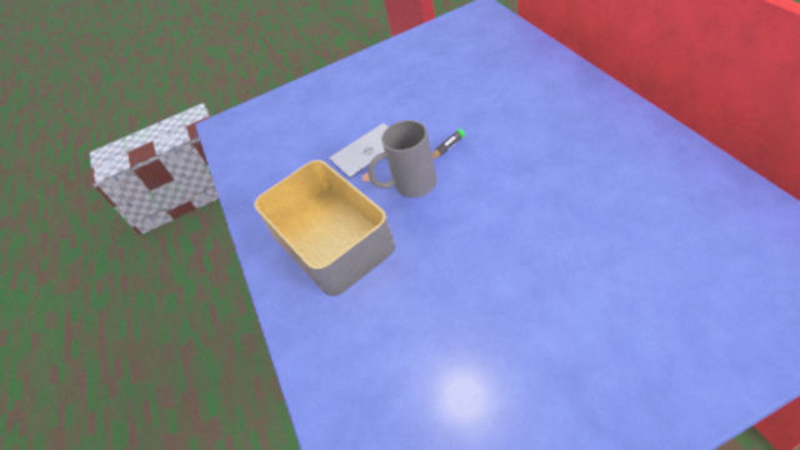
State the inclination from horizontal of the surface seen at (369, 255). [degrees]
About 90°
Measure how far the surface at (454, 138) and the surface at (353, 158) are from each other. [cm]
About 18.0 centimeters
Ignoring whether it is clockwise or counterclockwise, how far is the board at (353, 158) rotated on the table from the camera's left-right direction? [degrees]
About 37°
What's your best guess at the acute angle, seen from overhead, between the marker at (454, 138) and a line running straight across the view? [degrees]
About 44°
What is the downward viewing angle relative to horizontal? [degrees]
About 49°
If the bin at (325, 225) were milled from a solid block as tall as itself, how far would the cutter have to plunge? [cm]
About 6.6 centimeters
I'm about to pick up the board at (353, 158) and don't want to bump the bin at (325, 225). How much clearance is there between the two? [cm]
About 3.3 centimeters
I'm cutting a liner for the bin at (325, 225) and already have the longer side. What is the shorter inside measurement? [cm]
About 12.3 centimeters
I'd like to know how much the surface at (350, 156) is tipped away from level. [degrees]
About 0°
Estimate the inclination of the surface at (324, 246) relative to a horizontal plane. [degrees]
About 0°
